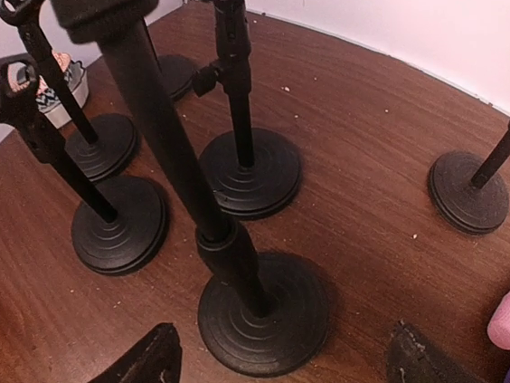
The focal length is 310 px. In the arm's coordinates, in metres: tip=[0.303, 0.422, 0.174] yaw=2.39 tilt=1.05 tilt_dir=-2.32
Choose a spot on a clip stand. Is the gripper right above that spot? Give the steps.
Clip stand: at (467, 191)
Going straight down, the gripper lands at: (283, 359)
Gap right in the picture ≈ 0.205 m
Gap up in the picture ≈ 0.149 m
Picture right, in the arm's axes = (cos(yaw), sin(yaw)) = (cos(2.39), sin(2.39)) = (-0.731, 0.683)
Picture up, in the arm's axes = (-sin(yaw), cos(yaw)) = (-0.683, -0.731)
Move = gap right · picture right + gap up · picture up = 0.205 · (-0.731, 0.683) + 0.149 · (-0.683, -0.731) = (-0.252, 0.031) m
Goal = tip + move = (0.303, 0.422) + (-0.252, 0.031) = (0.051, 0.453) m
Length of the move = √((-0.252)² + 0.031²) = 0.254 m
Lined up (within 0.02 m)? 0.254 ≥ 0.02, so no
